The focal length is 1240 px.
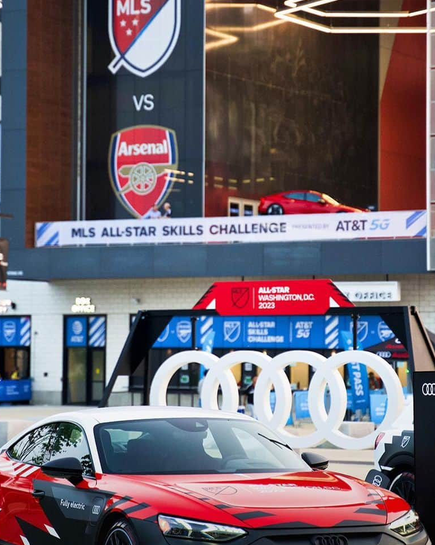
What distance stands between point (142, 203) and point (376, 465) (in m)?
38.4

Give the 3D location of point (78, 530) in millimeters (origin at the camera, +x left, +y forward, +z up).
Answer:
(950, 8376, -1752)

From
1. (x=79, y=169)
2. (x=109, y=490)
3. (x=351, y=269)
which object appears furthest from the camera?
(x=79, y=169)

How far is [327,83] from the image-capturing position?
54.3m

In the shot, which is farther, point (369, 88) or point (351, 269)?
point (369, 88)

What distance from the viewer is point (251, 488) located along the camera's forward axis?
26.0 ft

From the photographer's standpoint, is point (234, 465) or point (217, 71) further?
point (217, 71)

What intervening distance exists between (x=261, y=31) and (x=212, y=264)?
10815 millimetres

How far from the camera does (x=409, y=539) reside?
7694mm

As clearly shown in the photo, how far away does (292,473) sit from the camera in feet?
28.3

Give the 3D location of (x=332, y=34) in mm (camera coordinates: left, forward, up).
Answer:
(-5031, 54509, 10395)

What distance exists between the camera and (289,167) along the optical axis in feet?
173

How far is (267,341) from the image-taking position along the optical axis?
46.3 meters

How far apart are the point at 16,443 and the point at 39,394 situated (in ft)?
139

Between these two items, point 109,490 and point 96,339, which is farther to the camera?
point 96,339

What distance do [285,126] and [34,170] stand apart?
1071 centimetres

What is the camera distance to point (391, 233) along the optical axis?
43915 millimetres

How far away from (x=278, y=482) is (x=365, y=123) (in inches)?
1931

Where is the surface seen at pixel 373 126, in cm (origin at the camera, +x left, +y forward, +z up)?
(-708, 5640, 662)

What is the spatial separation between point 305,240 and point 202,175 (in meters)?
6.35

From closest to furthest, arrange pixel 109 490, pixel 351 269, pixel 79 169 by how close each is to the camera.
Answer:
pixel 109 490, pixel 351 269, pixel 79 169

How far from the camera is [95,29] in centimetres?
5221

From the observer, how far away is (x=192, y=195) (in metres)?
49.7
